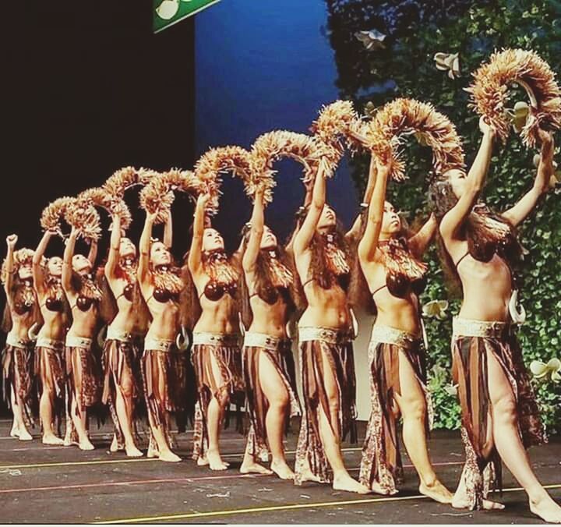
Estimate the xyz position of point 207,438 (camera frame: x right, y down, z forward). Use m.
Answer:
(-0.39, 0.95, 11.52)

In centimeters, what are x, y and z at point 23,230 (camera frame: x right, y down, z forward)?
(-229, -30, 1903)

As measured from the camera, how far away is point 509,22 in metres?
14.5

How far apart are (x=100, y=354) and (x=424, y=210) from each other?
3479mm

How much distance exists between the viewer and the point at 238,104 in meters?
18.7

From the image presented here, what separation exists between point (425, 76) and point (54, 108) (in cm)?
439

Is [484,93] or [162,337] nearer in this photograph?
[484,93]

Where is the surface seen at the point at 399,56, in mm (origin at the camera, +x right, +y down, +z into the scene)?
(901, -1568, 16156)

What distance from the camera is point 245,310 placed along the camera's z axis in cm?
1070

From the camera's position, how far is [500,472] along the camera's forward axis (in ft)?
26.3

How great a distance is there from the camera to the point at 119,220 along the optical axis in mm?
12562

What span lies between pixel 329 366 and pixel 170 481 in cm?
112

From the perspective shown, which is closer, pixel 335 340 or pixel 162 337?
pixel 335 340

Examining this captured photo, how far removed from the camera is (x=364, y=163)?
54.3 ft

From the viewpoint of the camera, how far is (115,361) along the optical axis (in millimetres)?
12875

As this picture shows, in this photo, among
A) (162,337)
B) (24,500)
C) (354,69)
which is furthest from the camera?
(354,69)

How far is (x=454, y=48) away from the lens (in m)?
15.3

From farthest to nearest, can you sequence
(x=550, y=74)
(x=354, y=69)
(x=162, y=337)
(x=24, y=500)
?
(x=354, y=69), (x=162, y=337), (x=24, y=500), (x=550, y=74)

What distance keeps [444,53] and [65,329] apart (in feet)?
11.1

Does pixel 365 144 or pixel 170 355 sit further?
pixel 170 355

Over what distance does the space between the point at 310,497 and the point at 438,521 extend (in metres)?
1.39

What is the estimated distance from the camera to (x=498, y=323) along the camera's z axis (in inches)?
312

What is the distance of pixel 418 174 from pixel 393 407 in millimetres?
7158
